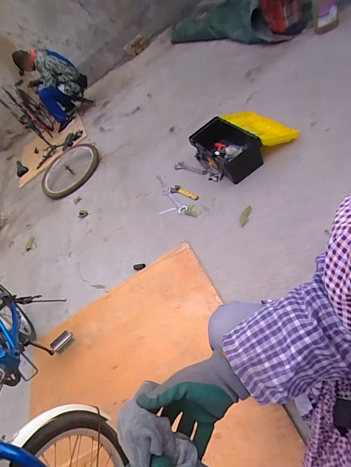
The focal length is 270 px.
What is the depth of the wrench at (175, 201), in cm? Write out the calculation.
Edge pixels: (163, 191), (187, 210)
Physical size across the view ~ 17.9 cm
Apparent size = sqrt((187 - 163)**2 + (210 - 191)**2) = 31 px
Distance = focal length * physical size / apparent size = 270 * 17.9 / 31 = 155.9 cm
